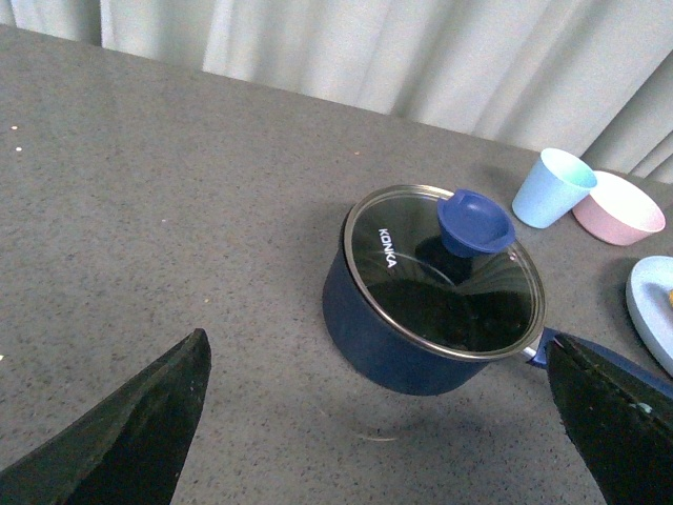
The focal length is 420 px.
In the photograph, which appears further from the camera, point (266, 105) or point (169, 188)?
point (266, 105)

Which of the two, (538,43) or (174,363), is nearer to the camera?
(174,363)

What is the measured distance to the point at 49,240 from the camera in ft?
1.135

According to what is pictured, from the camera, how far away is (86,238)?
0.356 m

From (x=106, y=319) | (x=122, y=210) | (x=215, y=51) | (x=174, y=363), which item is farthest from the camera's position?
(x=215, y=51)

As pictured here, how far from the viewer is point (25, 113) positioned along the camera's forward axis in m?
0.438

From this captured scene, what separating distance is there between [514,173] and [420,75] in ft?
0.669

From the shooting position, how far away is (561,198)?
49.7 centimetres

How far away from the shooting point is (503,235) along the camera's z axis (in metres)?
0.302

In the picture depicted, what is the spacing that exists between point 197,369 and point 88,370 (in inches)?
9.60

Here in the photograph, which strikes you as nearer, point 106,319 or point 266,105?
point 106,319

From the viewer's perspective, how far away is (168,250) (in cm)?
37.0

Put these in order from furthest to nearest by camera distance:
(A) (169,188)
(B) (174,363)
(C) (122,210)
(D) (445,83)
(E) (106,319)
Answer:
(D) (445,83)
(A) (169,188)
(C) (122,210)
(E) (106,319)
(B) (174,363)

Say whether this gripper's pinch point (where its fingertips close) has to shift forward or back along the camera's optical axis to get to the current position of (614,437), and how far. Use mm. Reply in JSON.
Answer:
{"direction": "back", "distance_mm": 22}

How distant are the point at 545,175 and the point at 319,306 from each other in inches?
12.88

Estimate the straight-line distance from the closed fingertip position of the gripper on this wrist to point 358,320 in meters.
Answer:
0.205

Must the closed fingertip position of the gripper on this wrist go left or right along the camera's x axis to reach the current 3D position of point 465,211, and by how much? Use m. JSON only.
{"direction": "right", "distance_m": 0.086}

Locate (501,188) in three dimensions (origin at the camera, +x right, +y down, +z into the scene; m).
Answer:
(0.234, -0.099, 0.590)

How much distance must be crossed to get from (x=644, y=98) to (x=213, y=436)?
2.520 feet

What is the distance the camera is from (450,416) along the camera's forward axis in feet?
1.118

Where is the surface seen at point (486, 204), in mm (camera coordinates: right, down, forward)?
(112, -40, 312)

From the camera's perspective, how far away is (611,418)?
8.0cm

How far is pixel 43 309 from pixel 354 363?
9.35 inches

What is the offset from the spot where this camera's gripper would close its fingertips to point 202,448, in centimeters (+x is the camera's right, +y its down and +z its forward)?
(-9.7, 10.4, 17.3)

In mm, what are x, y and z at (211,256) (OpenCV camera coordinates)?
(-112, -2, 380)

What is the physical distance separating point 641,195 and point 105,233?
0.707 metres

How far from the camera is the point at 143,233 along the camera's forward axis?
37.6 centimetres
